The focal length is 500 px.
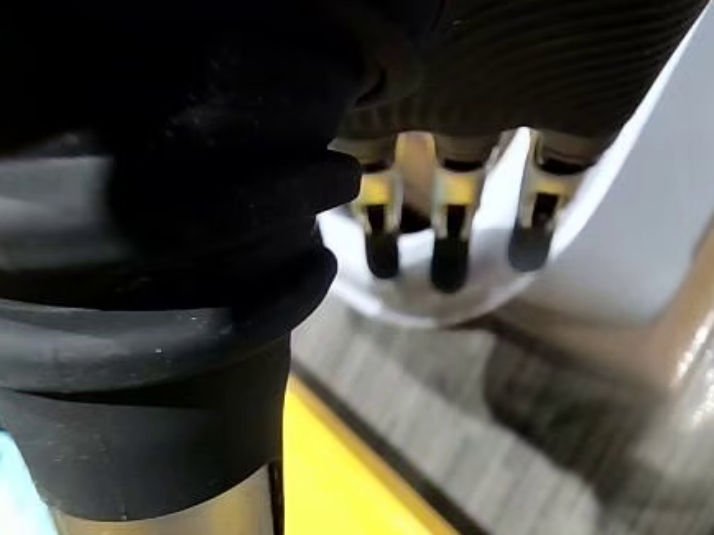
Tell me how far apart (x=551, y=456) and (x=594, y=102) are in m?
0.573

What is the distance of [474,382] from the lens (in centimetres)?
65.8

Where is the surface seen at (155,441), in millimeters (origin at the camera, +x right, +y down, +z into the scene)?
(-28, 24, 68)

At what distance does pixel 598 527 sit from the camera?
516 mm

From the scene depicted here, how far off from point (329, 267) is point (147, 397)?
30mm

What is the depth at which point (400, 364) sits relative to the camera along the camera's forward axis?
743mm

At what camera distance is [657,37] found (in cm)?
7.8

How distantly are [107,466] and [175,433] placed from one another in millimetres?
11

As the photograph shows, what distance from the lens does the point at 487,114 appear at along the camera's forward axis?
9.8 centimetres

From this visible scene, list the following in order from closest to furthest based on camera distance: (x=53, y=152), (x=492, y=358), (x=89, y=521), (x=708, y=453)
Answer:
(x=53, y=152) < (x=89, y=521) < (x=708, y=453) < (x=492, y=358)

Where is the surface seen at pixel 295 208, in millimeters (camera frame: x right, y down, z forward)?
(-8, -7, 63)

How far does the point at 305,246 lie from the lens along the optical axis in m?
0.070

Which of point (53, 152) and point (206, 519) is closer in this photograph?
point (53, 152)

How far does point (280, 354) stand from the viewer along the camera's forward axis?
0.075 m

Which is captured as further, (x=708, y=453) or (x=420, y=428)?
(x=420, y=428)

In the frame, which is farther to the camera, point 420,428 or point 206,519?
point 420,428

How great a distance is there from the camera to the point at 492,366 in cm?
64.8

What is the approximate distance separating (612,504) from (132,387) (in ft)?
1.977

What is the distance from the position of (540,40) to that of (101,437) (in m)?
0.085

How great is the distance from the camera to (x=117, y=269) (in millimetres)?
56

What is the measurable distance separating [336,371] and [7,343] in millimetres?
783

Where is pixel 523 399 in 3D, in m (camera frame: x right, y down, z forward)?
(0.212, 0.167, 0.608)

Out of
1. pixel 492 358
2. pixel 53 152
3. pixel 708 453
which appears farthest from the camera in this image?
pixel 492 358
